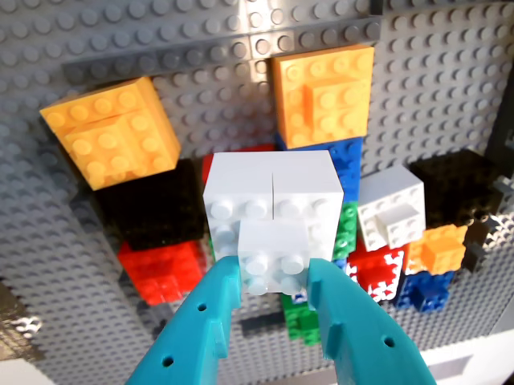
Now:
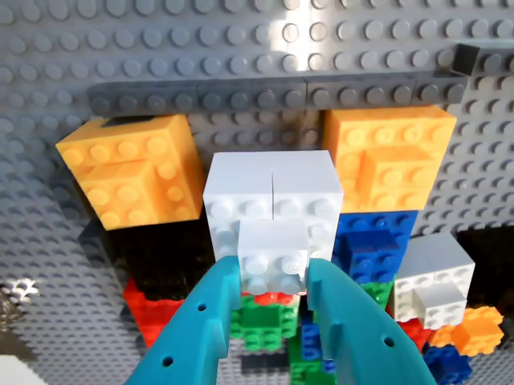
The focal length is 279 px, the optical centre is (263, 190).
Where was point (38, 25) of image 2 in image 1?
[14, 14]
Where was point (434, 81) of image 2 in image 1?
[354, 22]
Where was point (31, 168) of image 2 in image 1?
[18, 149]
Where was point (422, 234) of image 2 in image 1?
[378, 170]
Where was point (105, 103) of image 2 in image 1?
[79, 73]
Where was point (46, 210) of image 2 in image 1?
[35, 191]
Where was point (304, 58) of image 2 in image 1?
[245, 17]
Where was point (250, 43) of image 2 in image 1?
[197, 9]
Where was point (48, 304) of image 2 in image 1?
[49, 292]
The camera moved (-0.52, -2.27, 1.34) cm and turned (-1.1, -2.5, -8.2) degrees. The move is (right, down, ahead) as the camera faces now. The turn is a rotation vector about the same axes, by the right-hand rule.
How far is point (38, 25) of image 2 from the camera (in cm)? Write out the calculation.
In image 1: (14, 14)
Lens distortion: too large to triangulate
Estimated depth ≈ 7.3 cm
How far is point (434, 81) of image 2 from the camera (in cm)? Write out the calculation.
In image 1: (354, 22)
Lens distortion: small
Without the rotation = (354, 22) rotated by (1.1, 2.5, 8.2) degrees = (393, 28)
Parallax in y = 28 - 81 = -53 px
Pixels from centre = 28 - 190 = -162 px
Depth = (focal length × move down - pixels from centre × move ahead) / parallax = (279 × (-2.27) - (-162) × 1.34) / (-53) = (-633.33 - (-217.08)) / (-53) = -416.25 / (-53) = 7.9 cm
